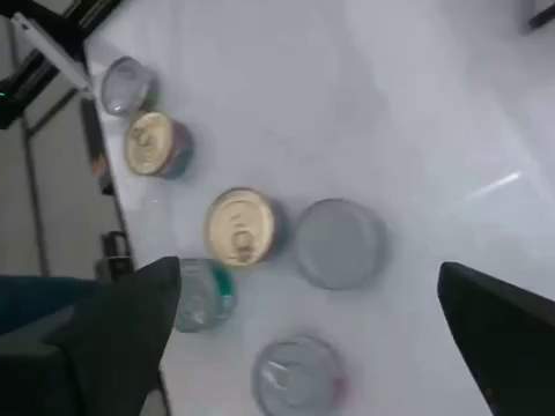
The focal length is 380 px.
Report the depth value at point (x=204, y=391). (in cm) Maybe 44.9cm.
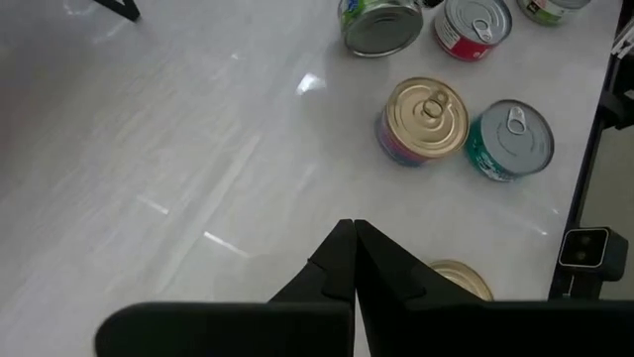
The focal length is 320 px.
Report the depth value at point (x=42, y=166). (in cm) Maybe 28.4cm.
